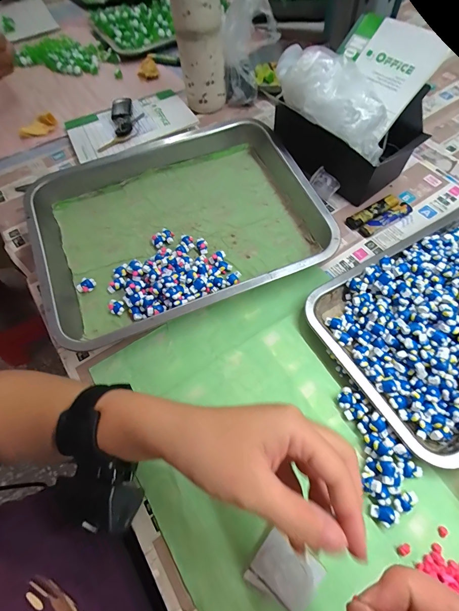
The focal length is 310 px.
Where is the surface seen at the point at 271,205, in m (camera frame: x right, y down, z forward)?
(0.061, -0.144, 0.446)

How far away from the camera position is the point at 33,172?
55.6cm

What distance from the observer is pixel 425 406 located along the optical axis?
0.297 metres

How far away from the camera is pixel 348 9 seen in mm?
447

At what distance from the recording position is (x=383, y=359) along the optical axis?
1.061 ft

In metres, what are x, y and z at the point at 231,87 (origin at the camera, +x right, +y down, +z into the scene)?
(0.003, -0.355, 0.504)

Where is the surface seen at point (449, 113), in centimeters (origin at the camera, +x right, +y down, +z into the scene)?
(37.8, -33.1, 53.2)

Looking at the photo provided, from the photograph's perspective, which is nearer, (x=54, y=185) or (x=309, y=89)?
(x=309, y=89)

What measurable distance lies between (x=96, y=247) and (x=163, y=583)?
0.376 m

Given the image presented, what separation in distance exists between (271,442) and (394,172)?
43.9 centimetres

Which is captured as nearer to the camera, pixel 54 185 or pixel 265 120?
pixel 54 185

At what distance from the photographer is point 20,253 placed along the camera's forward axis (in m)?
0.443

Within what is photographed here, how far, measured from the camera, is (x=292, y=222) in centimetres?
43.2

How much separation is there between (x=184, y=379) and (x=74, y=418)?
130 mm

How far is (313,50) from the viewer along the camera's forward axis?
1.236 feet

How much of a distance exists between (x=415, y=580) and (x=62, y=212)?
0.528 meters

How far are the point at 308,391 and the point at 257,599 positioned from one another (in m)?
0.175

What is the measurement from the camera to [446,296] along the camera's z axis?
324 mm

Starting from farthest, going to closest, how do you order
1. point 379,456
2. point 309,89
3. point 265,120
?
point 265,120, point 309,89, point 379,456

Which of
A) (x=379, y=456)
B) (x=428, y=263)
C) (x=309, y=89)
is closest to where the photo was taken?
(x=379, y=456)

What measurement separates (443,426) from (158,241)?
0.379m

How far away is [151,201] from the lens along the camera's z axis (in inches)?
17.93

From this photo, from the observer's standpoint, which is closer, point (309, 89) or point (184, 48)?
point (309, 89)
